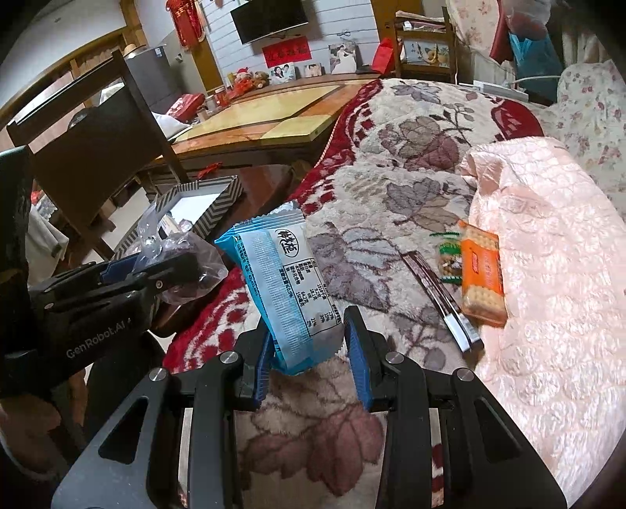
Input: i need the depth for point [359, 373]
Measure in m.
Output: About 0.077 metres from the camera.
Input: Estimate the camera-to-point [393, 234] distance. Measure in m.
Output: Close to 0.307 metres.
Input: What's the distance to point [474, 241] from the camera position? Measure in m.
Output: Depth: 0.226 metres.
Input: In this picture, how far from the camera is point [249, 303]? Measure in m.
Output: It's roughly 0.289 metres from the lens.
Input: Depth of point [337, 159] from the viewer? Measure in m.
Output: 0.486 metres, roughly.
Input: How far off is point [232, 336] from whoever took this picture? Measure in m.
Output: About 0.259 metres.
